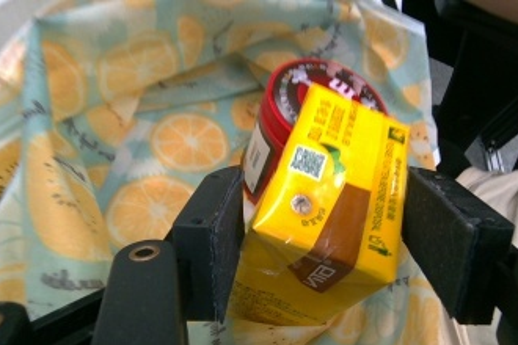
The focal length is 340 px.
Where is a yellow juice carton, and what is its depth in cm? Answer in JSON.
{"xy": [319, 259], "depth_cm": 8.9}
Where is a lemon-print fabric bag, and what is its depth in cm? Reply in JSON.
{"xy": [109, 110], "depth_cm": 17.9}
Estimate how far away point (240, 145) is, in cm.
23.5
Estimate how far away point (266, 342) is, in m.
0.12
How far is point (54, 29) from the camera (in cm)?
13.3
